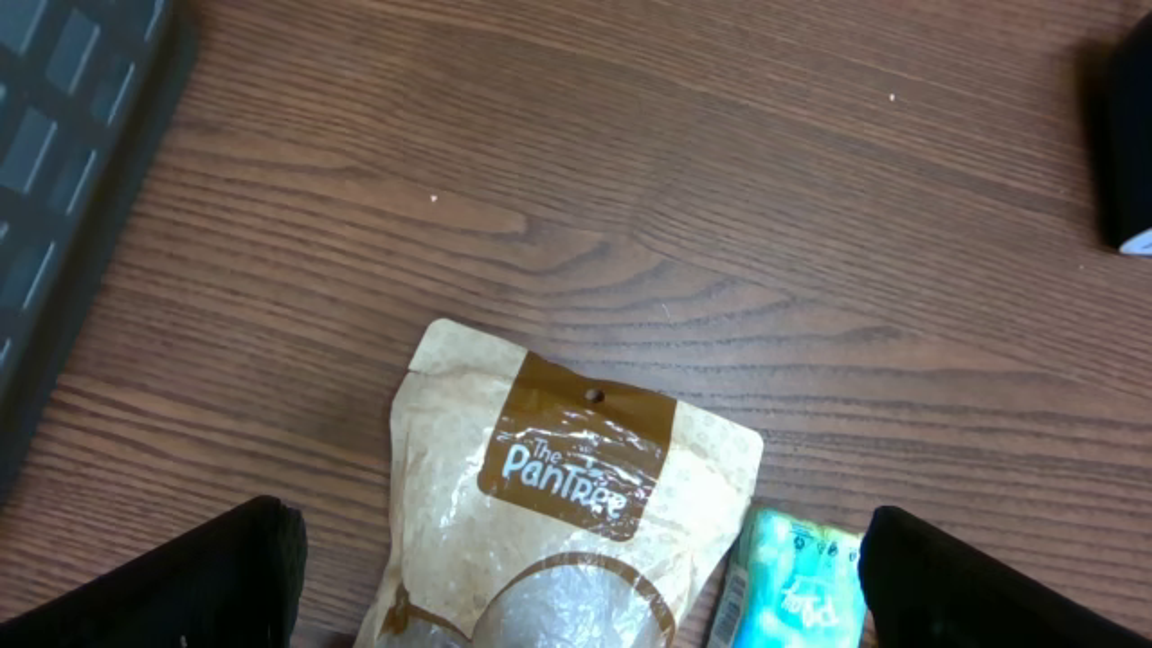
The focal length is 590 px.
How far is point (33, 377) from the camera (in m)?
0.224
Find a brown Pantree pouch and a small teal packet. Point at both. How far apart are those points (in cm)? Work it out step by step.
Brown Pantree pouch: at (573, 479), depth ≈ 23.0 cm
Small teal packet: at (794, 605), depth ≈ 22.9 cm
Difference across the image ≈ 10.1 cm
Depth difference = 23.0 - 22.9 = 0.1 cm
Straight-line distance = √(difference across the image² + depth difference²) = √(10.1² + 0.1²) = 10.1 cm
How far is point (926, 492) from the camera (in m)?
0.270
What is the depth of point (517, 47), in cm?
28.6
